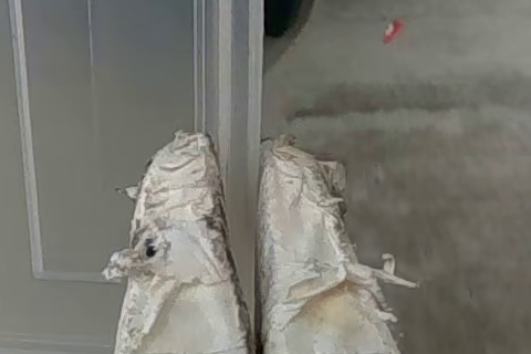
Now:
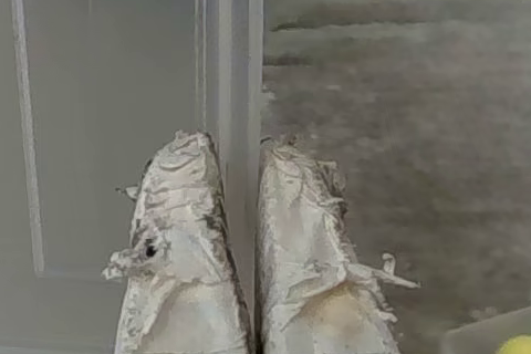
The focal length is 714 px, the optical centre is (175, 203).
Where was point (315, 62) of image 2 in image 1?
[337, 161]
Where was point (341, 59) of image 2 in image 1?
[366, 156]
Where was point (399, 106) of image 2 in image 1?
[437, 220]
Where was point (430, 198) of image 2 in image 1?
[482, 346]
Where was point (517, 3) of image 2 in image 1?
out of view
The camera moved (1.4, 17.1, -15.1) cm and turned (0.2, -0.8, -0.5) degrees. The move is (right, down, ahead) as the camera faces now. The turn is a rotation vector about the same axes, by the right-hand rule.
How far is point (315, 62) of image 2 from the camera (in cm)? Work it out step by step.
In image 1: (337, 161)
Lens distortion: small
Without the rotation = (337, 161) rotated by (-0.2, 0.8, 0.5) degrees = (348, 165)
Parallax in y = 165 − 62 = 103 px
Pixels from centre = 165 − 203 = -38 px
Depth = (focal length × move down − pixels from centre × move ahead) / parallax = (714 × 17.1 − (-38) × (-15.1)) / 103 = (12209.4 − 573.8) / 103 = 11635.6 / 103 = 113.0 cm
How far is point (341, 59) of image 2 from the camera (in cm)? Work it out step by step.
In image 1: (366, 156)
Lens distortion: small
Without the rotation = (366, 156) rotated by (-0.2, 0.8, 0.5) degrees = (377, 160)
Parallax in y = 160 − 59 = 101 px
Pixels from centre = 160 − 203 = -43 px
Depth = (focal length × move down − pixels from centre × move ahead) / parallax = (714 × 17.1 − (-43) × (-15.1)) / 101 = (12209.4 − 649.3) / 101 = 11560.1 / 101 = 114.5 cm
